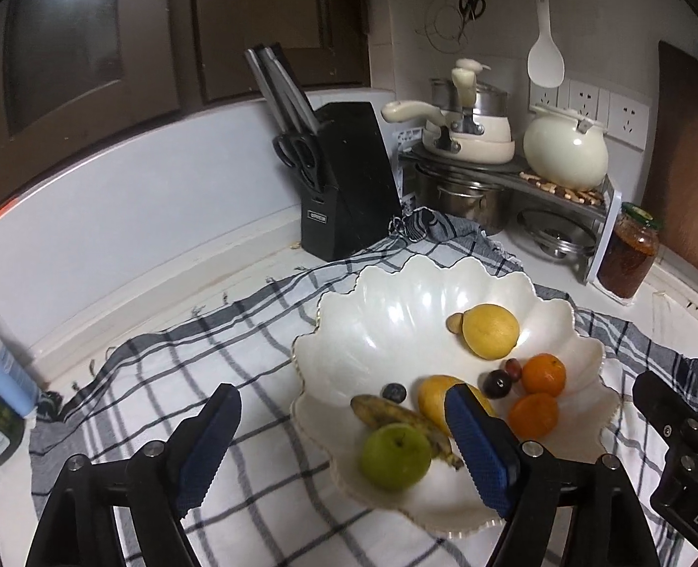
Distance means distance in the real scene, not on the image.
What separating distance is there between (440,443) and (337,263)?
11.11 inches

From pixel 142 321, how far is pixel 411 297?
381 mm

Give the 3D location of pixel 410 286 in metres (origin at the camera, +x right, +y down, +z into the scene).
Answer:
(0.069, 0.003, 0.335)

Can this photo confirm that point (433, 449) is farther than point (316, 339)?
No

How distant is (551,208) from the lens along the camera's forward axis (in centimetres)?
52.0

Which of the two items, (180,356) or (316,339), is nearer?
(316,339)

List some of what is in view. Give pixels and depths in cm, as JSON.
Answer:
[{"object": "dark purple plum", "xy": [497, 383], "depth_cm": 24.5}, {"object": "yellow lemon", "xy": [489, 329], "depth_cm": 26.9}, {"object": "pearly white scalloped bowl", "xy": [395, 311], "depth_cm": 32.9}, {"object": "checked cloth", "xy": [172, 360], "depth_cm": 31.5}, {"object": "green apple", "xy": [394, 455], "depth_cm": 17.5}]

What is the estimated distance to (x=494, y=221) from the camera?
50.8 centimetres

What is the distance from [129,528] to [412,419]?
281mm

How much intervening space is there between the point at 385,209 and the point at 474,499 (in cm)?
42.4

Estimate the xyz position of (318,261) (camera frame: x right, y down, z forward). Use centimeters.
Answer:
(-4.8, -3.5, 47.7)

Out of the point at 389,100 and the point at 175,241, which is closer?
the point at 175,241

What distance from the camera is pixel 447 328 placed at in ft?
1.082

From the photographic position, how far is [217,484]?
20.4 cm

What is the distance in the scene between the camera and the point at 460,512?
155mm

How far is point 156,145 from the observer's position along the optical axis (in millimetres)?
313

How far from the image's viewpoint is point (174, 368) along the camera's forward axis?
307mm

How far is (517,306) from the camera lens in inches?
12.10
